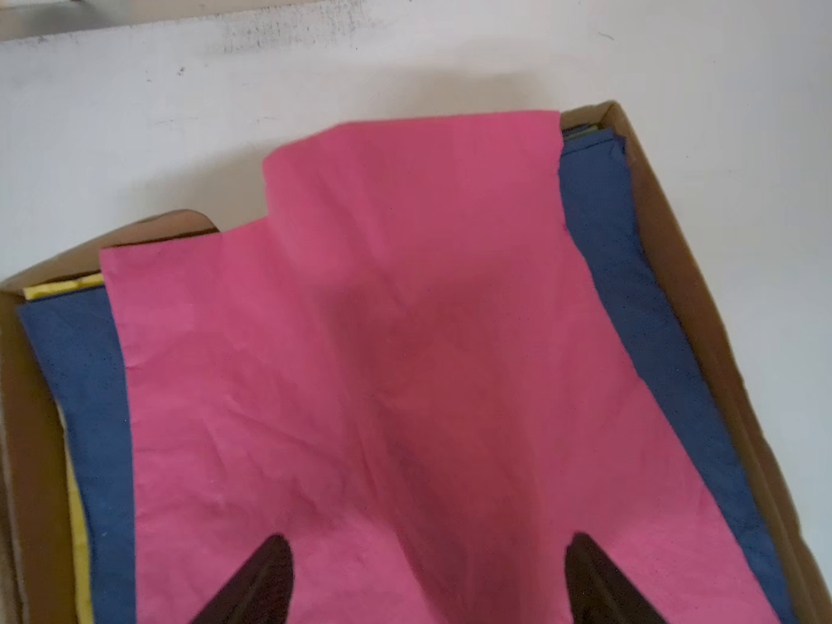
In the wrist camera, up or down from the end effector centerline, how far is the yellow napkin at (50, 287) in inches?
Up by 1.8 in
Give me the side offset to the yellow napkin at (50, 287), measured from the fingertips. (Unit: inches)
Left by 4.5 in
Is the shallow cardboard tray at (713, 362) positioned less than 2.9 in from the arm's fingertips? Return a boolean.
False
Should you shift left or right to be lined up with the navy blue napkin at (644, 326)?
Right
Given the gripper's current pointing direction, how far ahead of the fingertips is the navy blue napkin at (644, 326) in inches?
2.5 in
Need depth of the yellow napkin at (50, 287) from the camera. (Unit: inches)
4.8 in
